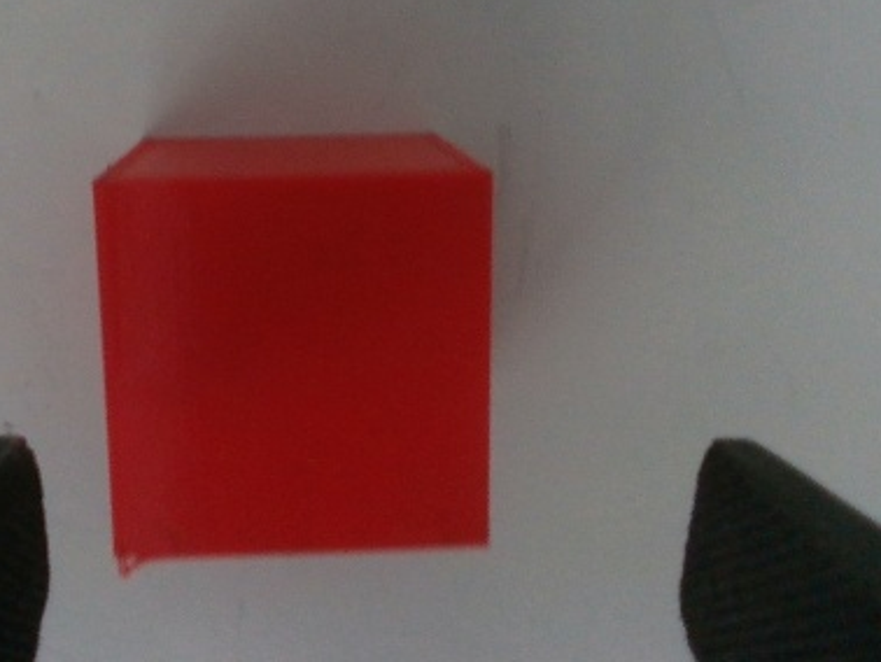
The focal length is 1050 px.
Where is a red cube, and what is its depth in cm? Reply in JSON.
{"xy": [297, 357], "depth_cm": 12.7}
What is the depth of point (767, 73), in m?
0.173
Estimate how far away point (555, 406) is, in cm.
18.3
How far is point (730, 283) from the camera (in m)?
0.180
